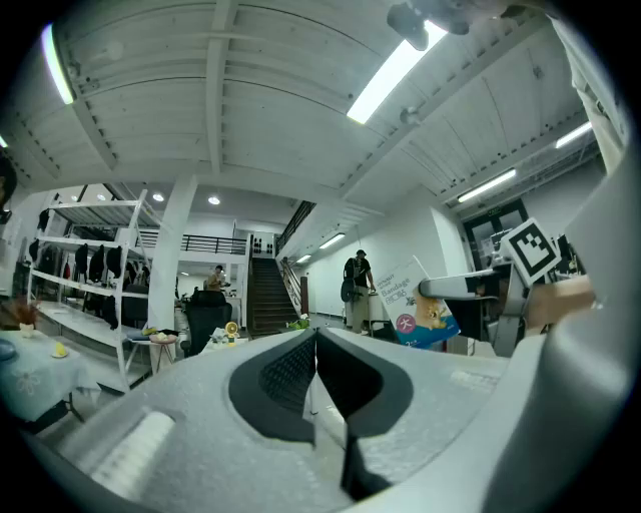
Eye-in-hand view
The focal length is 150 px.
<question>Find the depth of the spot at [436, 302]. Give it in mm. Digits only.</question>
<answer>178</answer>
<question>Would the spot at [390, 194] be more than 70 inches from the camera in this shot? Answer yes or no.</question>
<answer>Yes</answer>
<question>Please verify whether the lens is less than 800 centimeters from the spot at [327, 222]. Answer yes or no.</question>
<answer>Yes</answer>
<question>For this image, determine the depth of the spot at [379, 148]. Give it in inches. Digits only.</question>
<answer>69.0</answer>
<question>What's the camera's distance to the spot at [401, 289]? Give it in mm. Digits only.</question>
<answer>223</answer>
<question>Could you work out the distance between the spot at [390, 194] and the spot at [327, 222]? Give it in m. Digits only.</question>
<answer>1.666</answer>
